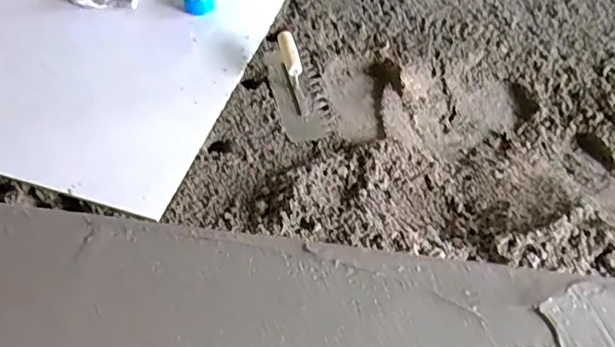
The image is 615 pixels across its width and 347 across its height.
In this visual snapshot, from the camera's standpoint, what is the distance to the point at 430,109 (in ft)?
4.05

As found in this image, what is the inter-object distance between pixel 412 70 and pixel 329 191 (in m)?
0.43

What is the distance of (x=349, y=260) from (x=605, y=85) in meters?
0.92

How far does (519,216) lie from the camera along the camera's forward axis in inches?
38.63

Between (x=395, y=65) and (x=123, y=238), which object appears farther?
(x=395, y=65)

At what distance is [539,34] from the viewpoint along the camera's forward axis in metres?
1.30

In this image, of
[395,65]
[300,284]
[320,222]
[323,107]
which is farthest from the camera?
[395,65]

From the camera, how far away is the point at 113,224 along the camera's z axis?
627 mm

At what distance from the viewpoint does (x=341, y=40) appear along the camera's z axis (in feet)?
4.40

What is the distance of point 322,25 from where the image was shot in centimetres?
136.2

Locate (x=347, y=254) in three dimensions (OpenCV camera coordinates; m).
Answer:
(0.045, 0.091, 0.612)

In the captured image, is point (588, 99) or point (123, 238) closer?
point (123, 238)

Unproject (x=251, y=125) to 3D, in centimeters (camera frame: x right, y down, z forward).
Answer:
(-11.4, -9.8, 111.4)

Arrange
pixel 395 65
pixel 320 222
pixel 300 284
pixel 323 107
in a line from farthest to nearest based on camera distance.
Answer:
pixel 395 65 > pixel 323 107 > pixel 320 222 > pixel 300 284

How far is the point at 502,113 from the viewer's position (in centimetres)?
125.8

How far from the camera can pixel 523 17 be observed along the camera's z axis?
134.5 cm

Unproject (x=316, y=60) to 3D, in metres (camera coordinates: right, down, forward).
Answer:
(0.020, -0.260, 1.249)

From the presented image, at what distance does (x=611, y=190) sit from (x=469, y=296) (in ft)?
2.22

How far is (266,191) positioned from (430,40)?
0.60m

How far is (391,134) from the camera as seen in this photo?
1.10 m

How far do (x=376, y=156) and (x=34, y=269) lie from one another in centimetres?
62.8

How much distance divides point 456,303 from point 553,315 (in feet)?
0.33

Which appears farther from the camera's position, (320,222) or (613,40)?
(613,40)
